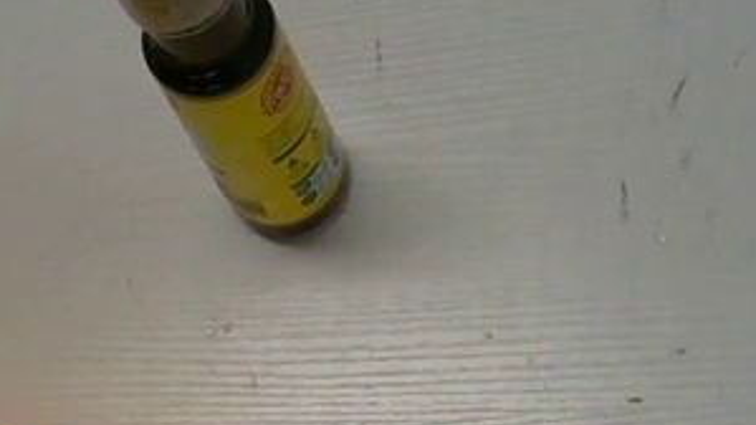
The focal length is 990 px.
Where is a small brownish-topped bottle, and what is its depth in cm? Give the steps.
Location: (216, 49)
Opposite edges: (160, 80), (274, 20)
Size in the image = √((274 − 160)² + (80 − 20)²) = 129 px
Physical size ≈ 3.3 cm
Distance from the camera = focal length × physical size ÷ size in the image = 990 × 3.3 ÷ 129 = 25.3 cm
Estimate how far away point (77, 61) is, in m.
0.39
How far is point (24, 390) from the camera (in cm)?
36.1
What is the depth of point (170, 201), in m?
0.37
